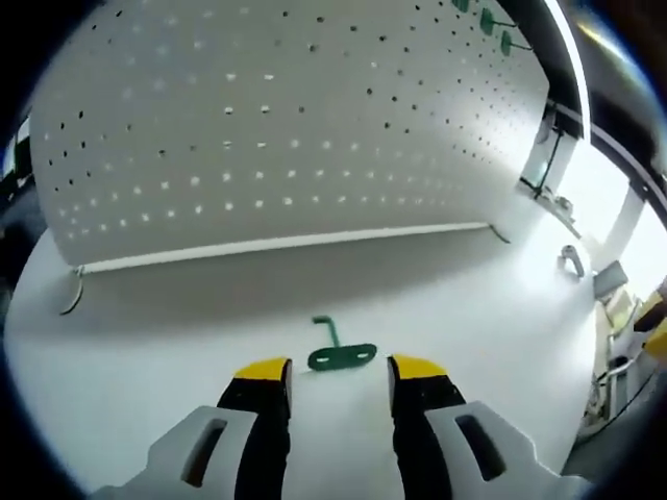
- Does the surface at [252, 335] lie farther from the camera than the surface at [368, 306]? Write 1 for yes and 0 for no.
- 0
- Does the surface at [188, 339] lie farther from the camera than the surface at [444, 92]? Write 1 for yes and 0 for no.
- 0
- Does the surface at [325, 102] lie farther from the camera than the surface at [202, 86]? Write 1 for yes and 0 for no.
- 1
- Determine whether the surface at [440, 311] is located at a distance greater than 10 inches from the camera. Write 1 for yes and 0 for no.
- 0
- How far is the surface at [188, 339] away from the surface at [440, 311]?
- Approximately 8.3 inches.
